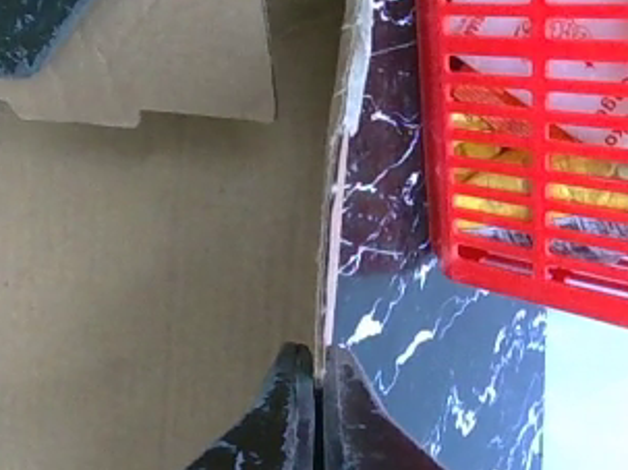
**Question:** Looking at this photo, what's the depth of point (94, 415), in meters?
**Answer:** roughly 0.211 meters

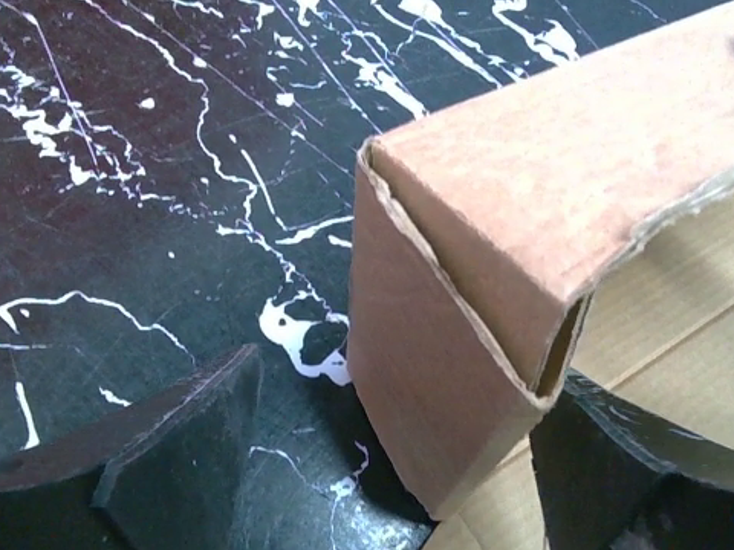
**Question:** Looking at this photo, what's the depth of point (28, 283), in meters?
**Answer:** roughly 0.182 meters

